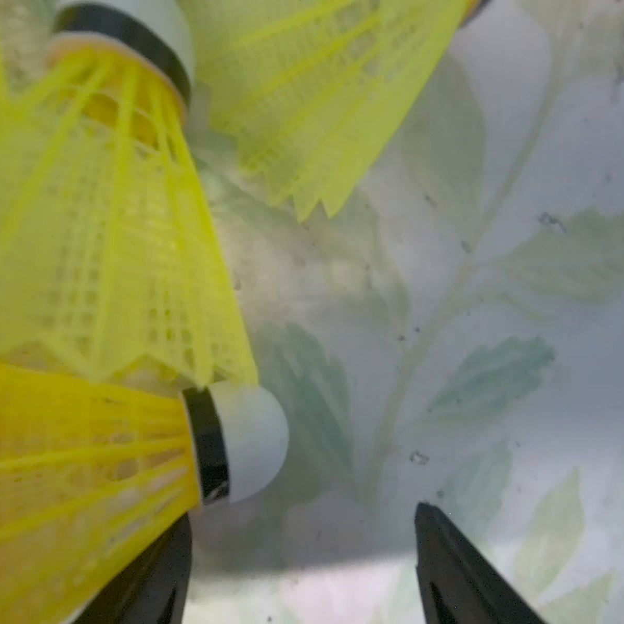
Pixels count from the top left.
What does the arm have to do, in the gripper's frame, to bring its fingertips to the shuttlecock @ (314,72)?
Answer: Right 5mm, up 101mm, forward 48mm.
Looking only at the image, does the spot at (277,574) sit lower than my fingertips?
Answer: Yes.
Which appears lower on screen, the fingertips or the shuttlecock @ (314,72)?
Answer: The fingertips.
